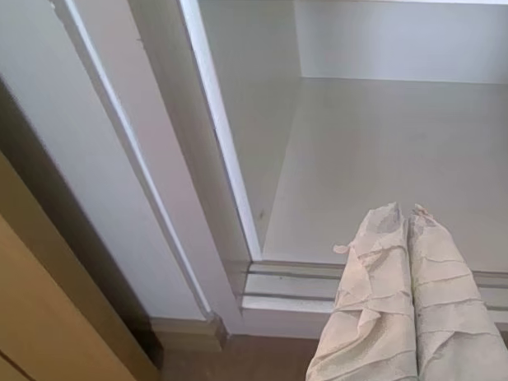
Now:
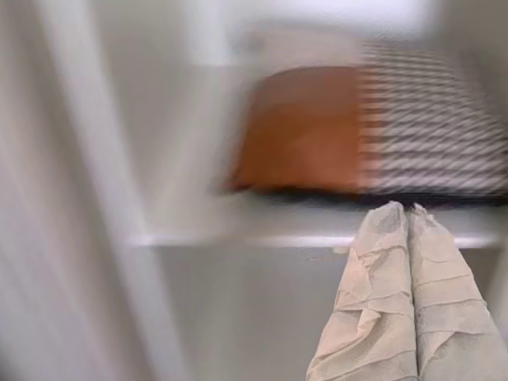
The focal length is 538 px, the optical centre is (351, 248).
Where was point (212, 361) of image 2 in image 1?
[288, 196]
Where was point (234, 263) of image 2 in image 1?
[314, 99]
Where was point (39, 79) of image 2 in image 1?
out of view
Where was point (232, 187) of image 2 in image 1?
out of view
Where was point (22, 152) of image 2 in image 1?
out of view
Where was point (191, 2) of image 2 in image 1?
out of view
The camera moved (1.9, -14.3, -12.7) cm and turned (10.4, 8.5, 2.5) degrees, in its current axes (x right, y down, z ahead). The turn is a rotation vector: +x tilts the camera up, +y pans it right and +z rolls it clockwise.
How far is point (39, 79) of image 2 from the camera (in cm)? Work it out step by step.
In image 1: out of view, so can't triangulate
Depth ≈ 45.7 cm
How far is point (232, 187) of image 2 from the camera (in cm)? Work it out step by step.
In image 1: out of view, so can't triangulate
Depth ≈ 63.9 cm
